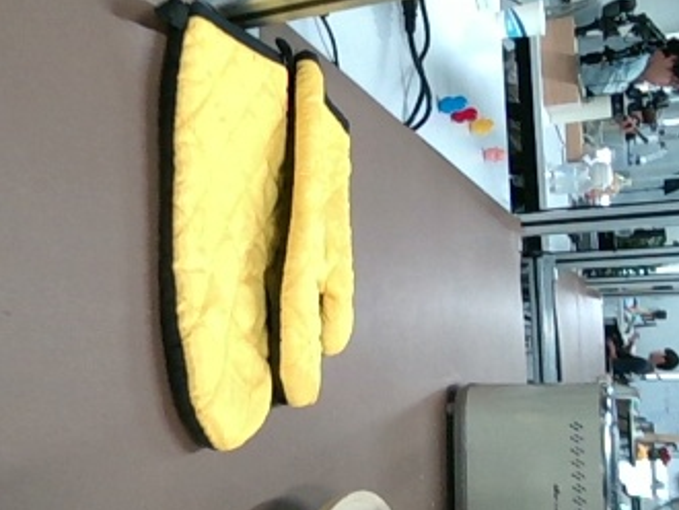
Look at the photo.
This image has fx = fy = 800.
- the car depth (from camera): not visible
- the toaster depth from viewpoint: 90.2 cm
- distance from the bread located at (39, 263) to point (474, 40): no bread in this image
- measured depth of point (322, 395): 59.3 cm
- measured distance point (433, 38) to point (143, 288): 74.9 cm
